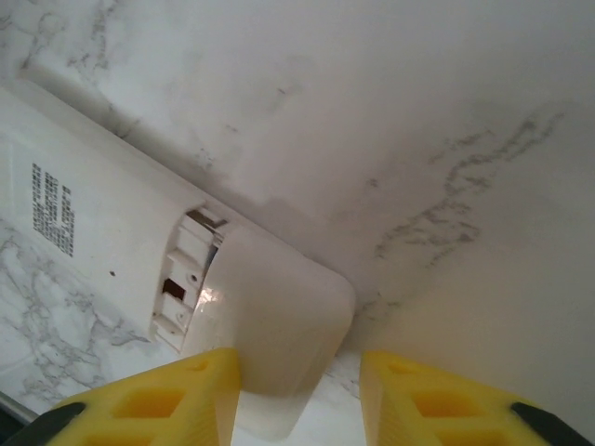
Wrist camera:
the part-slid battery cover at (x=280, y=325) vs the spot at (x=166, y=360), which is further away

the spot at (x=166, y=360)

the spot at (x=265, y=159) vs the spot at (x=134, y=407), which is further away

the spot at (x=265, y=159)

Please estimate how far the part-slid battery cover at (x=280, y=325) lies from the spot at (x=496, y=305). I need it in millimeters. Roughly is fine.

approx. 48 mm

Not the pixel distance, the real one: how far is the spot at (x=413, y=37) from the spot at (x=265, y=159), in millimeters? Roughly is fine.

approx. 43 mm

Camera-to-spot at (x=415, y=308) range, in millimeters? Roughly is fine.

approx. 85 mm

Depth reading at the spot at (x=413, y=37), in millimeters? Roughly is fine.

approx. 70 mm

So how far is the spot at (x=415, y=308) from the spot at (x=166, y=360), in millimeters? Roughly is fine.

approx. 102 mm

